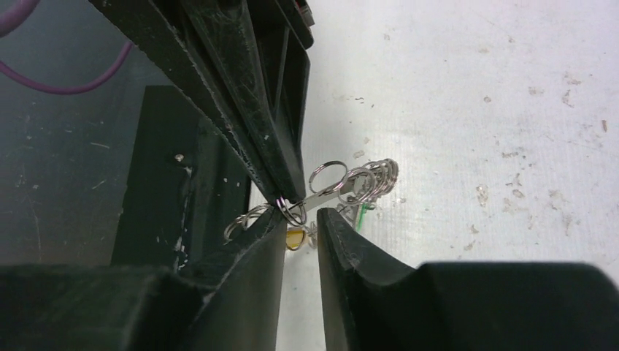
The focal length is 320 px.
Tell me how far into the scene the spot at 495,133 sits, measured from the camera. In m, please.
0.31 m
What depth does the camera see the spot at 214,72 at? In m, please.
0.12 m
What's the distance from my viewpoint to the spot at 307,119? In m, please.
0.34 m
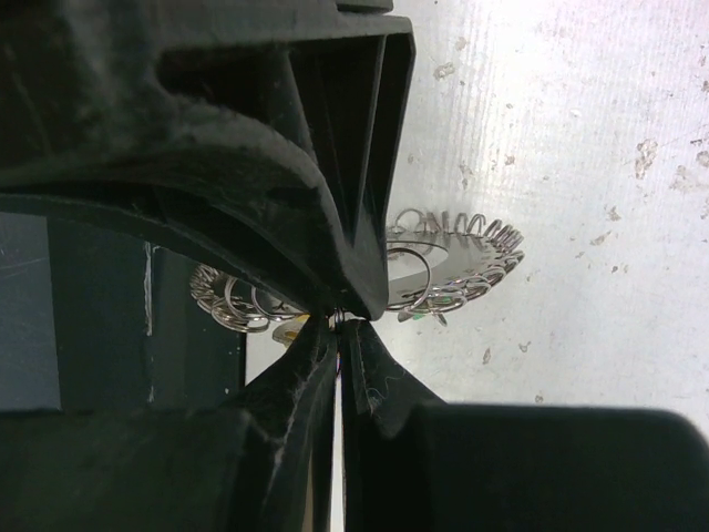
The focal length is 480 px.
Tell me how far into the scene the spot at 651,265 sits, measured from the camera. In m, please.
0.29 m
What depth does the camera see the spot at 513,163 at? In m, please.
0.28 m
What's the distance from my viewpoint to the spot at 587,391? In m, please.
0.31 m
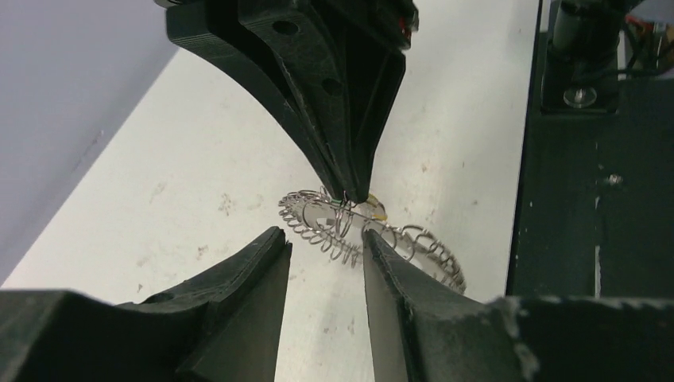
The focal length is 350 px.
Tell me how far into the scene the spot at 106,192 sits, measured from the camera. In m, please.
0.58 m
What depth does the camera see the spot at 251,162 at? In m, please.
0.50 m
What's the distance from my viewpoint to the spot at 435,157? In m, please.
0.40 m
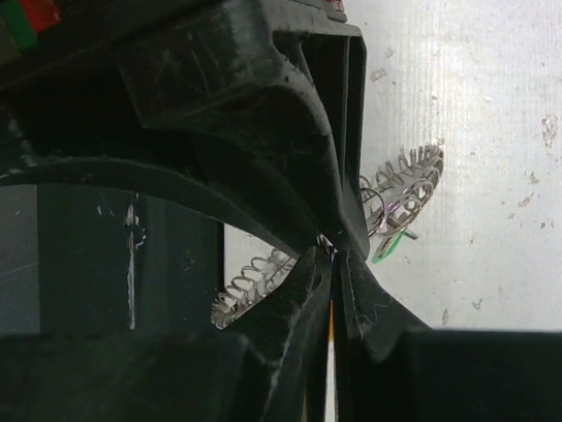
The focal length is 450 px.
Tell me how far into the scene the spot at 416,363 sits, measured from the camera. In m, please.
0.04 m
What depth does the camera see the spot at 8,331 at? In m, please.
0.36 m
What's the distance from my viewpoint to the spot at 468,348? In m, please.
0.03 m
